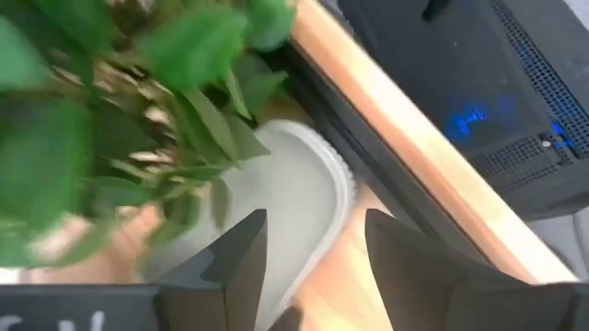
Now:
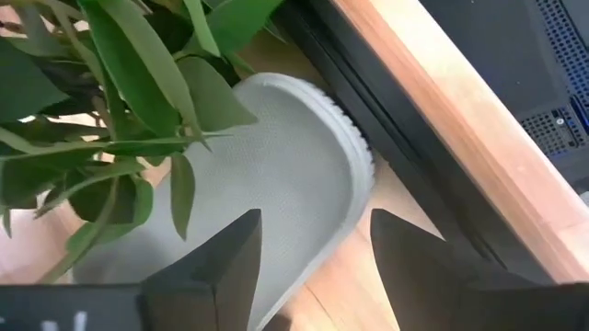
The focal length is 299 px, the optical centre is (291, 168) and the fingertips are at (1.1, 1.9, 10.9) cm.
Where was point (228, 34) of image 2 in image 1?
[251, 100]
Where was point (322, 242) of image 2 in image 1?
[318, 240]
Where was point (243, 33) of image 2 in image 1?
[260, 98]
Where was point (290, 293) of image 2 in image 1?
[295, 286]
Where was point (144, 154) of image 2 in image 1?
[199, 175]
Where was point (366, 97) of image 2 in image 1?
[348, 136]
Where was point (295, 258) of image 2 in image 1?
[298, 254]
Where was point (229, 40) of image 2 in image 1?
[252, 104]
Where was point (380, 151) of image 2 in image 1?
[359, 172]
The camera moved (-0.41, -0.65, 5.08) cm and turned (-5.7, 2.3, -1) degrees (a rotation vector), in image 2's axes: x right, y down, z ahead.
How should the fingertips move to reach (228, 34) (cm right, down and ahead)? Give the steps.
Match in image 1: (251, 100)
Lens distortion: small
Without the rotation = (251, 100) rotated by (5.7, -2.3, 1) degrees = (239, 67)
Disparity in y = 67 − 34 = 33 px
Pixels from centre = 67 − 168 = -101 px
Depth = (focal length × move down − pixels from centre × move ahead) ÷ disparity = (299 × (-0.65) − (-101) × 5.08) ÷ 33 = (-194.35 − (-513.08)) ÷ 33 = 318.73 ÷ 33 = 9.7 cm
Right of the camera = (x − centre x) × depth ÷ focal length = (228 − 291) × 9.7 ÷ 299 = -2.0 cm
Down from the camera = (y − centre y) × depth ÷ focal length = (34 − 168) × 9.7 ÷ 299 = -4.3 cm
From the fingertips = (right, down, depth) − fingertips = (-2.0, -4.3, 9.7) − (1.1, 1.9, 10.9) = (-3.1, -6.2, -1.2) cm
Between the fingers? no
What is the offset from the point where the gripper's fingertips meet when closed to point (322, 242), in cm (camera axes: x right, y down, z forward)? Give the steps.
Match in image 1: (318, 240)
Lens distortion: small
Without the rotation = (318, 240) rotated by (5.7, -2.3, 1) degrees = (305, 209)
Disparity in y = 209 − 242 = -33 px
Pixels from centre = 209 − 168 = 41 px
Depth = (focal length × move down − pixels from centre × move ahead) ÷ disparity = (299 × (-0.65) − 41 × 5.08) ÷ (-33) = (-194.35 − 208.28) ÷ (-33) = -402.63 ÷ (-33) = 12.2 cm
Right of the camera = (x − centre x) × depth ÷ focal length = (322 − 291) × 12.2 ÷ 299 = 1.3 cm
Down from the camera = (y − centre y) × depth ÷ focal length = (242 − 168) × 12.2 ÷ 299 = 3.0 cm
From the fingertips = (right, down, depth) − fingertips = (1.3, 3.0, 12.2) − (1.1, 1.9, 10.9) = (0.2, 1.1, 1.3) cm
Between the fingers? maybe
